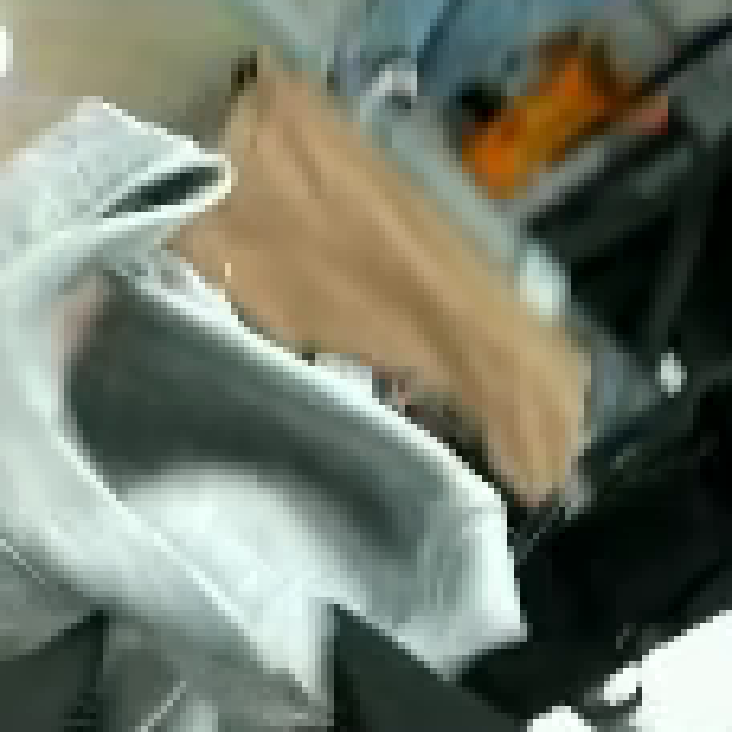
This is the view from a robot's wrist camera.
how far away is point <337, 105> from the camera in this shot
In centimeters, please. About 100 cm.
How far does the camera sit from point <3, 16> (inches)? About 33 in.
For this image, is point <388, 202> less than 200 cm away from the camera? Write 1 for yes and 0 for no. 1
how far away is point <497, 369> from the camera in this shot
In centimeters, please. About 97 cm.
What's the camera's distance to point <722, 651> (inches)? About 41 in.
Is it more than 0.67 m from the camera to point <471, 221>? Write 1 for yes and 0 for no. 1
